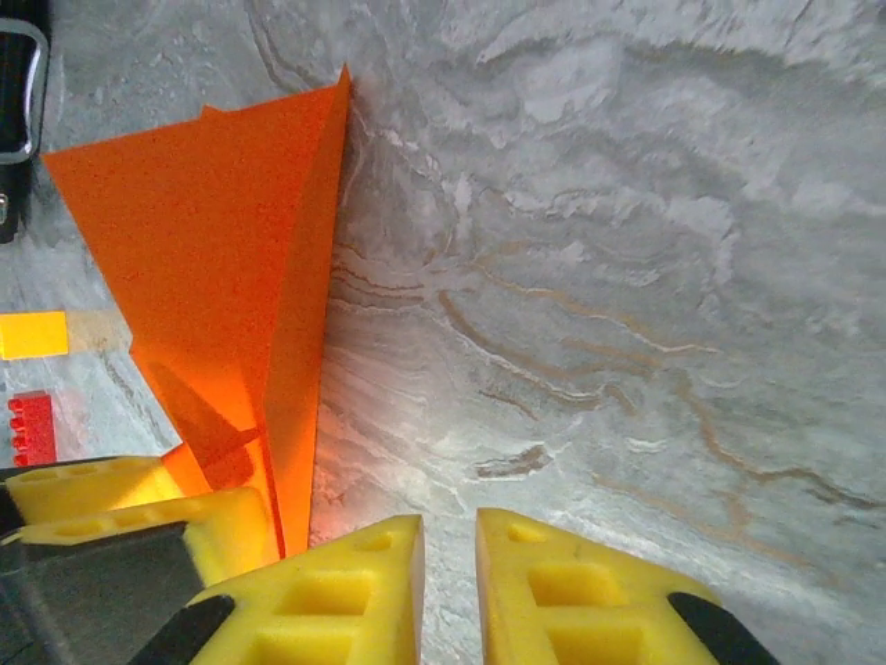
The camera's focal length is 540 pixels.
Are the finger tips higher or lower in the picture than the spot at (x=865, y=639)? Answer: higher
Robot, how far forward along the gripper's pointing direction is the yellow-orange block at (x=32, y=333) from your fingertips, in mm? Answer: 275
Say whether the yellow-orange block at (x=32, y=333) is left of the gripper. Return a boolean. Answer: true
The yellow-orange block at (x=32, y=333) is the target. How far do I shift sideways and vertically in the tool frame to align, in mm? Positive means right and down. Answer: -293, 90
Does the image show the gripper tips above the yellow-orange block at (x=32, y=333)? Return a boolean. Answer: false
